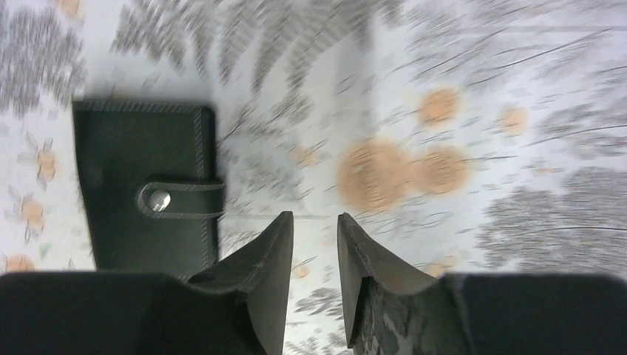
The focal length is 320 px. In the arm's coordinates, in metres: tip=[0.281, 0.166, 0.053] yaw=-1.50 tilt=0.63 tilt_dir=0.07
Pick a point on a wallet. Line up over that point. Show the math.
Wallet: pixel (144, 142)
Going straight down, the gripper lands at: (315, 191)
Error right in the image ≈ -0.092 m
Error up in the image ≈ 0.034 m
Image right, in the arm's axes = (cos(yaw), sin(yaw)) = (cos(-1.50), sin(-1.50)) = (0.071, -0.997)
Image up, in the arm's axes = (-sin(yaw), cos(yaw)) = (0.997, 0.071)
Move = error right · image right + error up · image up = -0.092 · (0.071, -0.997) + 0.034 · (0.997, 0.071) = (0.027, 0.094) m
Target = tip + move = (0.281, 0.166) + (0.027, 0.094) = (0.308, 0.260) m
Distance to move = √(0.027² + 0.094²) = 0.098 m
Lined up already (within 0.02 m)? 0.098 ≥ 0.02, so no
